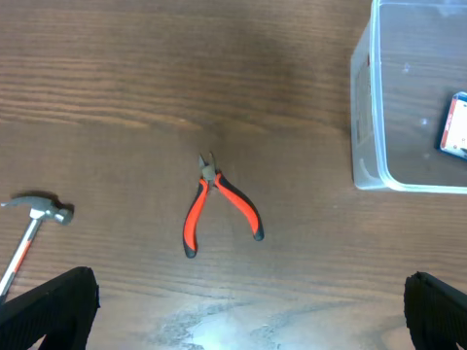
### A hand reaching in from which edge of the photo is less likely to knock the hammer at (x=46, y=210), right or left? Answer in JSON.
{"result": "right"}

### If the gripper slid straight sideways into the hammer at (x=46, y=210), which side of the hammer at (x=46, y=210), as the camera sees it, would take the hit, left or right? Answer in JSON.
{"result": "right"}

